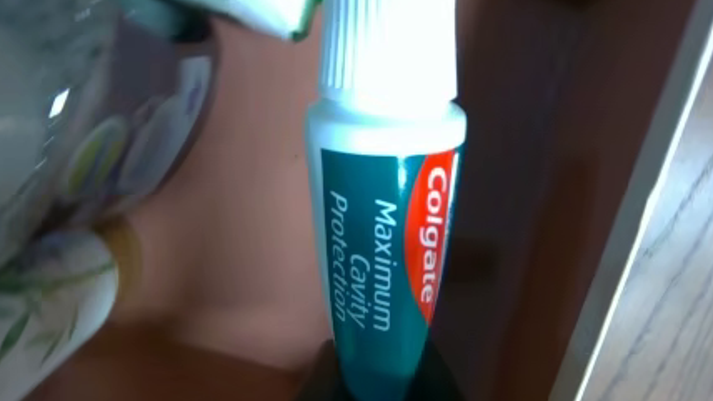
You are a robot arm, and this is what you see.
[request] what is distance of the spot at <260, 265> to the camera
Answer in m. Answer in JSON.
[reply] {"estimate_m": 0.225}
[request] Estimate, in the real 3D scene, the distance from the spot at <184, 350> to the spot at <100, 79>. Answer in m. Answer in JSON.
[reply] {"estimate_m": 0.144}
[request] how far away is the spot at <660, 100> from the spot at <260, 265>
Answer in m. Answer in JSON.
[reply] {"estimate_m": 0.158}
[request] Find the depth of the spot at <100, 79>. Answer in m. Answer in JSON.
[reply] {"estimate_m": 0.116}
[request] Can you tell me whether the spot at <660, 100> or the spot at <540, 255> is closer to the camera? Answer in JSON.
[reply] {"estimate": "spot at <660, 100>"}
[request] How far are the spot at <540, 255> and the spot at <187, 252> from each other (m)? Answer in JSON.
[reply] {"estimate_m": 0.138}
